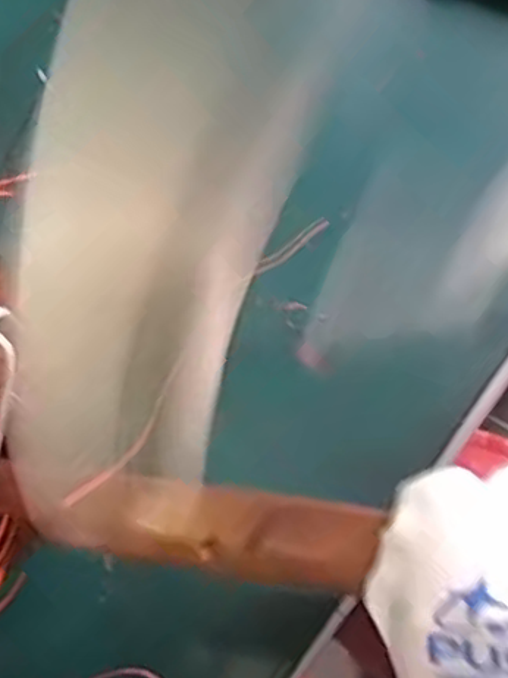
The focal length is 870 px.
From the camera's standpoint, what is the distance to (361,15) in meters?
0.52

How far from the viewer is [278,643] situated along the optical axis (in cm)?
34.5

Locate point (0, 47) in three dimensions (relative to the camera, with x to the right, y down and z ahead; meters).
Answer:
(-0.155, -0.179, 0.522)

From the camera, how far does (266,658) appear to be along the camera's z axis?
343 mm

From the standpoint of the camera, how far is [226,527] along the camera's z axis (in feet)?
0.88

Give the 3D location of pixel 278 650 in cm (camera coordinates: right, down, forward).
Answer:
(1.0, 11.8, 34.4)

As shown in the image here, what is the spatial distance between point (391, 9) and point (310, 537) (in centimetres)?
37.7

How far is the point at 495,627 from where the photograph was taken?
0.701ft

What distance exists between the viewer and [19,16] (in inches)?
20.99

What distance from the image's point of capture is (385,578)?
0.777 feet

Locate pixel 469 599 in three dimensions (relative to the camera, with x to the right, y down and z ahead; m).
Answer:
(0.053, 0.064, 0.219)

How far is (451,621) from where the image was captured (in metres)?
0.22

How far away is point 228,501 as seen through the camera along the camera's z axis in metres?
0.27
